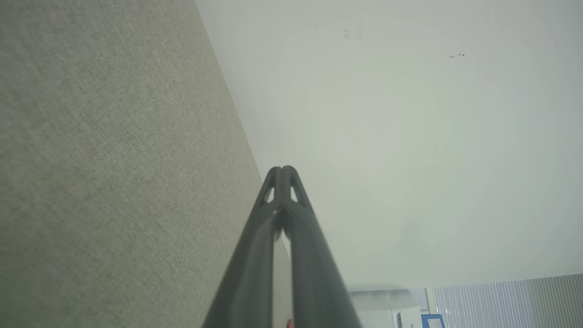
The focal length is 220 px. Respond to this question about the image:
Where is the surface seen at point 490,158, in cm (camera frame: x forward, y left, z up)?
(68.6, -63.9, -1.4)

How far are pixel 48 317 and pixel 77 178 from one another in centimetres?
7.7

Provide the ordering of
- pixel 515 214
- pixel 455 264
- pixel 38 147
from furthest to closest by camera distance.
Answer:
pixel 455 264
pixel 515 214
pixel 38 147

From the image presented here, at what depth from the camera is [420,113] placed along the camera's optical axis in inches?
24.04

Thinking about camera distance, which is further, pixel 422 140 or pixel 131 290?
pixel 422 140

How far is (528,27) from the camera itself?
0.481 metres

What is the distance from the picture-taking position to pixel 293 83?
1.879ft

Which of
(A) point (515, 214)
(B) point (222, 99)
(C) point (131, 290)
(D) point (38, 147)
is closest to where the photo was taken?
(D) point (38, 147)

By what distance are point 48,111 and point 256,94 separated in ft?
1.621

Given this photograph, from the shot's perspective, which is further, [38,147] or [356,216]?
[356,216]

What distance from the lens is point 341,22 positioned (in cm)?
49.6

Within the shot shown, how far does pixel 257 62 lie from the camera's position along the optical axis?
1.793ft

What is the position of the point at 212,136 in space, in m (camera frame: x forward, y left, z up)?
(0.299, 0.102, 0.024)

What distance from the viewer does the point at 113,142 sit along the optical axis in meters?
0.158

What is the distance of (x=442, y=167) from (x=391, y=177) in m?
0.164

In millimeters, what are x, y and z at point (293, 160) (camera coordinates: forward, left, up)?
(707, -13, -18)

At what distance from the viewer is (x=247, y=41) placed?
0.521 metres

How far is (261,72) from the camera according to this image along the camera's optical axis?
56.0 centimetres

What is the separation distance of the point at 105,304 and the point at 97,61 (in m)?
0.164

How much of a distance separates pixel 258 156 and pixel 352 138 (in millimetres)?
290

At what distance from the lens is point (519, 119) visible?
2.006 ft

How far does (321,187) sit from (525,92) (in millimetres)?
626

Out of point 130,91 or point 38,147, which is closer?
point 38,147
